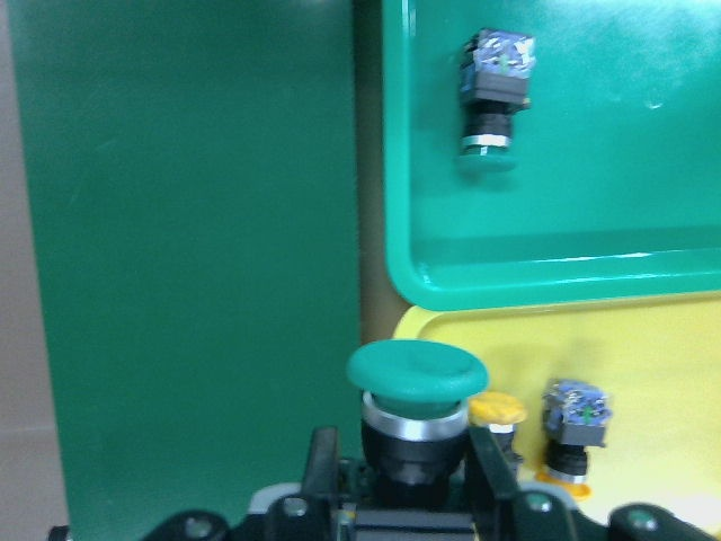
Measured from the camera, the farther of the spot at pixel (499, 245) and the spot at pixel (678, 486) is the spot at pixel (678, 486).
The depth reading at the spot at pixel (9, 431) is 31.3 cm.
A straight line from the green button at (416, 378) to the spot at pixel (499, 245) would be 22.2 cm long.
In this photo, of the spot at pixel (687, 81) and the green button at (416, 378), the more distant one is the spot at pixel (687, 81).
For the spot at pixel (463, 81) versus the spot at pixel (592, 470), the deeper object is the spot at pixel (592, 470).
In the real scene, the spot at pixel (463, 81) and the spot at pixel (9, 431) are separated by 34.8 cm, point to point.
